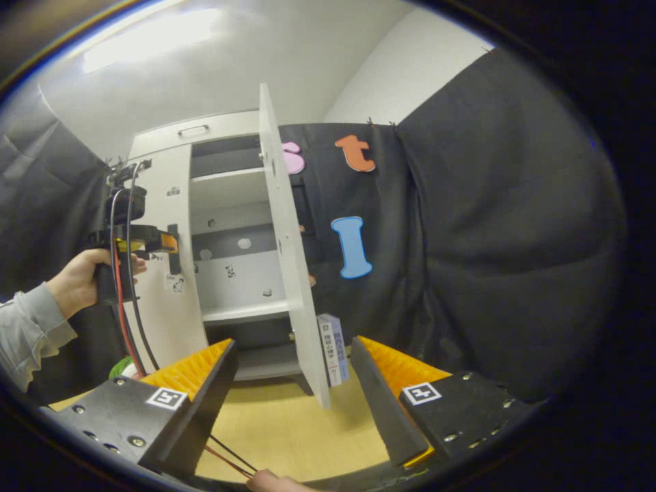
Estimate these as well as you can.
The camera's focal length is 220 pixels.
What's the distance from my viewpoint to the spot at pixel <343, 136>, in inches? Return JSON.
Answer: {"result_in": 44.0}
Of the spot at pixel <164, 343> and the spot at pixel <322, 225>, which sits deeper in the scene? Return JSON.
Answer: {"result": "spot at pixel <322, 225>"}
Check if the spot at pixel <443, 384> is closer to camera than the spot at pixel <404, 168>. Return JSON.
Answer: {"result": true}
